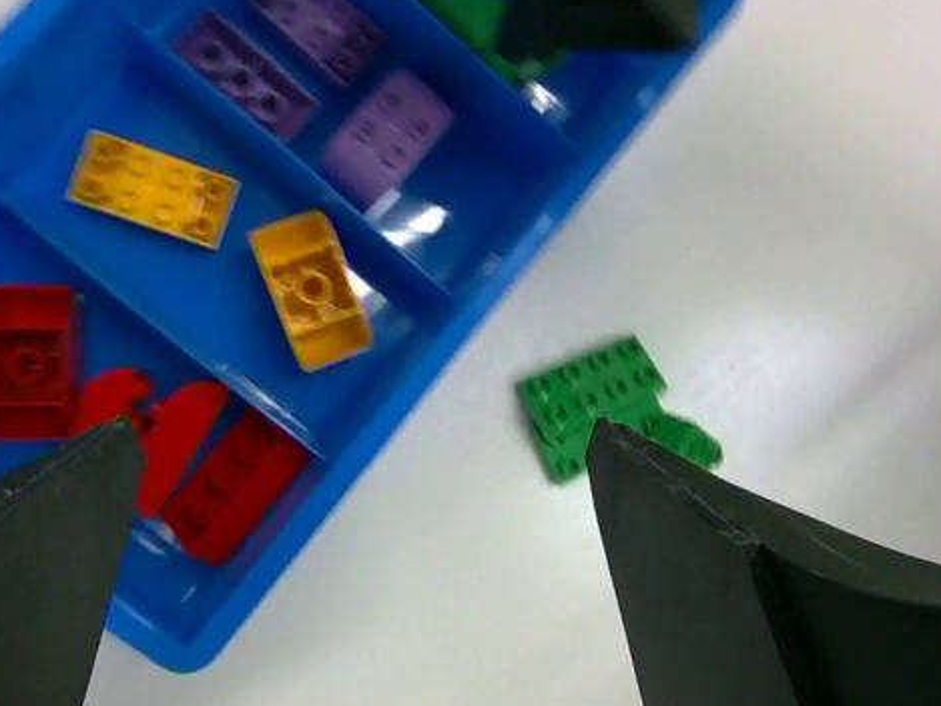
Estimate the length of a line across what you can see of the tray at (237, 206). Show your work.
Physical size: about 19.3 cm
Opposite edges: (9, 24), (440, 369)
Apparent size = sqrt((440 - 9)^2 + (369 - 24)^2) = 552 px
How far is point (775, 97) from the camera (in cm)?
40.8
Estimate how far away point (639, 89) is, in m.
0.32
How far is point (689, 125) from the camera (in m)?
0.40
